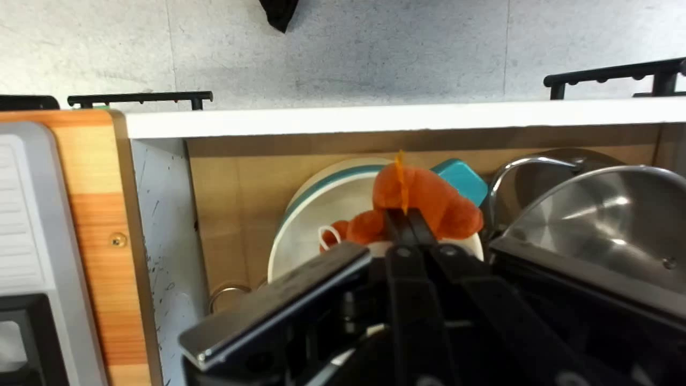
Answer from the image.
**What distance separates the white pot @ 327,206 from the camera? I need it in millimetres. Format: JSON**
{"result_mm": 255}

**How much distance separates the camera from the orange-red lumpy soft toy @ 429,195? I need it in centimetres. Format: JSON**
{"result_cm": 17}

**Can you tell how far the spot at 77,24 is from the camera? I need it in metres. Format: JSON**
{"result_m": 0.72}

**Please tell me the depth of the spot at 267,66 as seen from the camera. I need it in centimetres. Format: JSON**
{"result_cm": 73}

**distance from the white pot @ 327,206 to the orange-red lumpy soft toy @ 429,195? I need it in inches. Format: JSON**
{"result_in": 4}

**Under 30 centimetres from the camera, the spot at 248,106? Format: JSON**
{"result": false}

